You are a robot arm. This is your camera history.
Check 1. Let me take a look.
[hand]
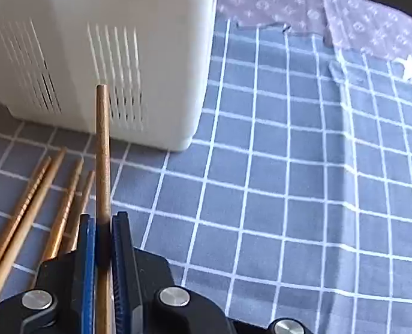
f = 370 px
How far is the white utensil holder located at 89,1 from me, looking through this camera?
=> The white utensil holder located at 89,1 appears at a camera distance of 14 cm.
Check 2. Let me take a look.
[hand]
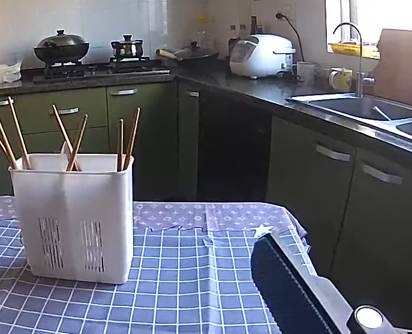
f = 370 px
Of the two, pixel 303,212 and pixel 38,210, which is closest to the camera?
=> Comparing pixel 303,212 with pixel 38,210, the nearer to the camera is pixel 38,210.
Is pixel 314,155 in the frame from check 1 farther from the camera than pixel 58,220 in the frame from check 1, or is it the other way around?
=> Given pixel 314,155 in the frame from check 1 and pixel 58,220 in the frame from check 1, the farther one from the lens is pixel 314,155 in the frame from check 1.
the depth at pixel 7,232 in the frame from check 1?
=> The range from the camera to pixel 7,232 in the frame from check 1 is 19 cm.
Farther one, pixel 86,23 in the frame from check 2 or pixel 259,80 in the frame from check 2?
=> Depth comparison of pixel 86,23 in the frame from check 2 and pixel 259,80 in the frame from check 2: the farther is pixel 86,23 in the frame from check 2.
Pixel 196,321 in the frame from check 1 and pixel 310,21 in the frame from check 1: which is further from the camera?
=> Comparing pixel 196,321 in the frame from check 1 with pixel 310,21 in the frame from check 1, the object at greater depth is pixel 310,21 in the frame from check 1.
